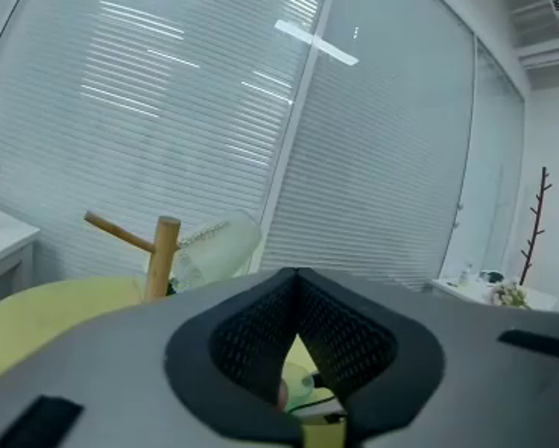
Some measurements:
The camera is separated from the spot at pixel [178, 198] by 0.667 metres.
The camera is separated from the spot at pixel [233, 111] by 0.636 metres.
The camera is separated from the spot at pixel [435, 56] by 0.792 metres.
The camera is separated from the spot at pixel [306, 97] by 0.685 metres.
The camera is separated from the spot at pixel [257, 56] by 0.600 metres.
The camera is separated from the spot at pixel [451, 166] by 0.997 metres.
